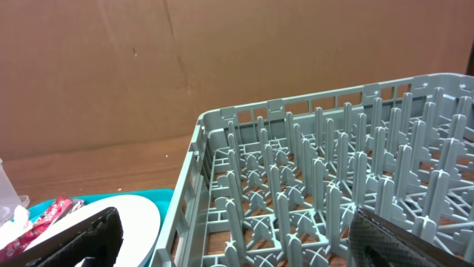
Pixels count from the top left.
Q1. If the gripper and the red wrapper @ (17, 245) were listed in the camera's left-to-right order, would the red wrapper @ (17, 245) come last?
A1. no

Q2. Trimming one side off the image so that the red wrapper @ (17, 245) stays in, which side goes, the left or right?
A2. right

